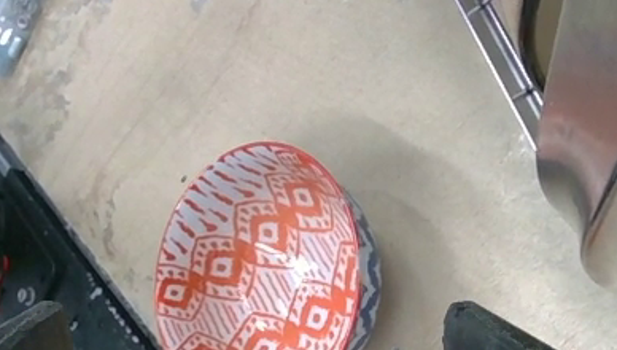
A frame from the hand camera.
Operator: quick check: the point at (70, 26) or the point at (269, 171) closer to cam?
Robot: the point at (269, 171)
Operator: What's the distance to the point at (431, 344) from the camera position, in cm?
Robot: roughly 29.0 cm
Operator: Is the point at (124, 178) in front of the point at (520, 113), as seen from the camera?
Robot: no
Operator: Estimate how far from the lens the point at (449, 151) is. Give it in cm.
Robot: roughly 30.5 cm
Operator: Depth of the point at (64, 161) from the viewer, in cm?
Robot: roughly 50.3 cm
